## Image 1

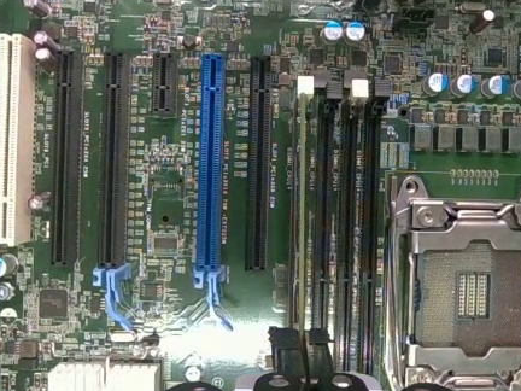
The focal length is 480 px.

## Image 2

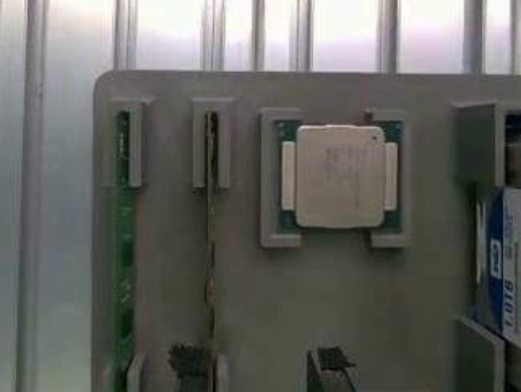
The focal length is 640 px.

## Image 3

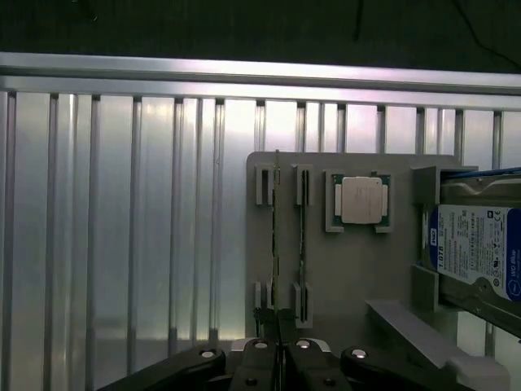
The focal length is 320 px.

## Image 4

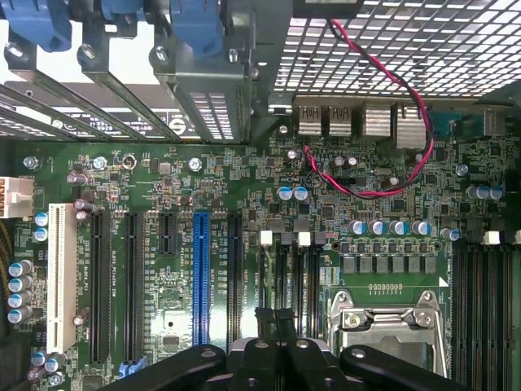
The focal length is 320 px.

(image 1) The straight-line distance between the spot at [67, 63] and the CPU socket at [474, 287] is 7.9 inches.
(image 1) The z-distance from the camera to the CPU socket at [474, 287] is 8.2 inches.
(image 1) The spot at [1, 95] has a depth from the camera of 7.6 inches.
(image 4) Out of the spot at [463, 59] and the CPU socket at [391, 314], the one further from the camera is the CPU socket at [391, 314].
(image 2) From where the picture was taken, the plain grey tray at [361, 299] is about 11.4 inches away.
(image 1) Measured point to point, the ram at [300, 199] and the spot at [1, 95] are 5.1 inches apart.
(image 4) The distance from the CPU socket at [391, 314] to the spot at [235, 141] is 5.7 inches.
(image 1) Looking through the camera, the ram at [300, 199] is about 8.1 inches away.
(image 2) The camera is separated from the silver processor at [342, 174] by 10.7 inches.
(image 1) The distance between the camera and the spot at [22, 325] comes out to 8.4 inches.
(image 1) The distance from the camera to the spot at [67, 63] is 7.8 inches.
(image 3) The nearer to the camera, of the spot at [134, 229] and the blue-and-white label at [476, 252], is the blue-and-white label at [476, 252].
